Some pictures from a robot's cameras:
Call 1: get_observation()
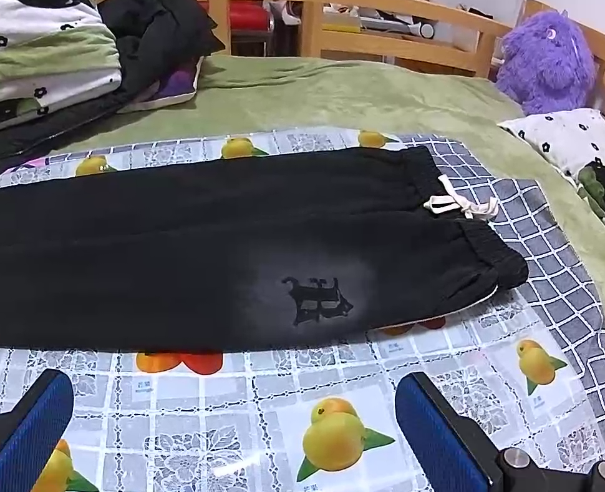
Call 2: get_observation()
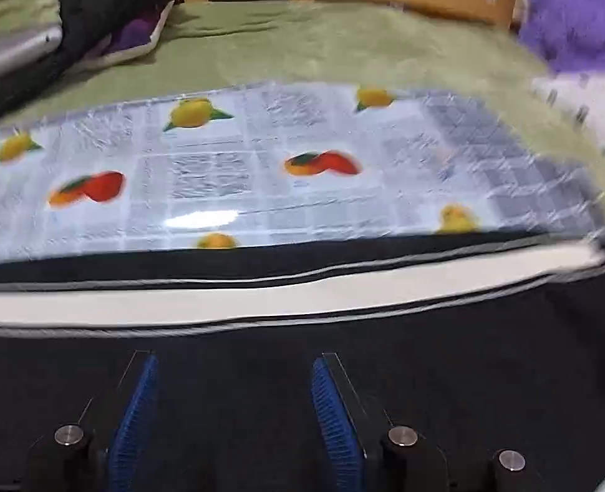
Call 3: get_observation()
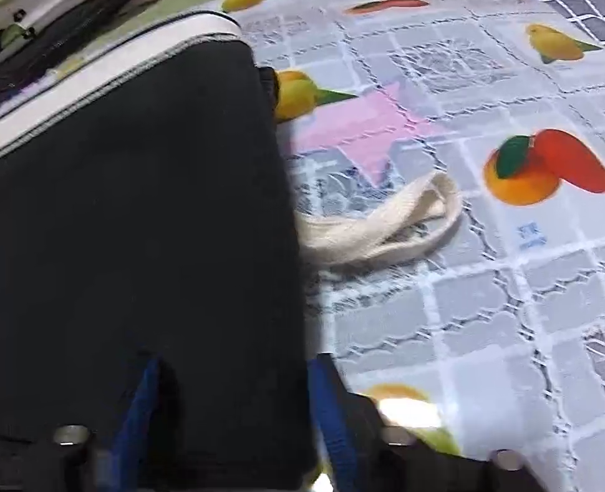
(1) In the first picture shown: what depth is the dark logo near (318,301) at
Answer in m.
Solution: About 0.385 metres
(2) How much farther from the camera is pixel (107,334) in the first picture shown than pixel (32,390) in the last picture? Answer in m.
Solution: 0.217 metres
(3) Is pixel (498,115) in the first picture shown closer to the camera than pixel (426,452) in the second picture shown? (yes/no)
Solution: No
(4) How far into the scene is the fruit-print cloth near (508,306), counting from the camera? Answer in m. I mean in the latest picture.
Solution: About 0.138 metres
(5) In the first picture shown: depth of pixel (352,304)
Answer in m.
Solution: About 0.389 metres
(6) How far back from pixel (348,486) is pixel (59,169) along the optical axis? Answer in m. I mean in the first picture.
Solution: About 0.282 metres
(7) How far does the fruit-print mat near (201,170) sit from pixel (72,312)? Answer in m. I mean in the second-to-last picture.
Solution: About 0.195 metres
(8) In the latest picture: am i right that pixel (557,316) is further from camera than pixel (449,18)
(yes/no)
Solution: No
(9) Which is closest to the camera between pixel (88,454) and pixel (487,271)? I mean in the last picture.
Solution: Pixel (88,454)
